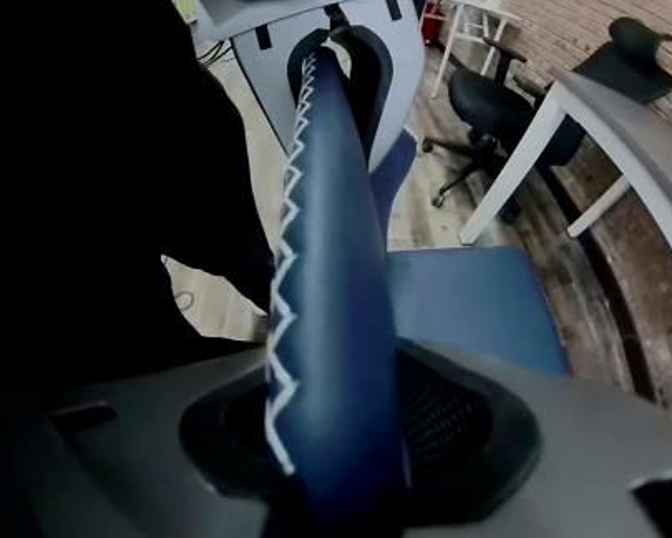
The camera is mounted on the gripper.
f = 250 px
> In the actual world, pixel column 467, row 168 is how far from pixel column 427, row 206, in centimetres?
27.3cm
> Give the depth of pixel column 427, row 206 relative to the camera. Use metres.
1.039m
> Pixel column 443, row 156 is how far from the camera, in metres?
1.189m
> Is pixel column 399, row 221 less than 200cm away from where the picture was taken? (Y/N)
Y
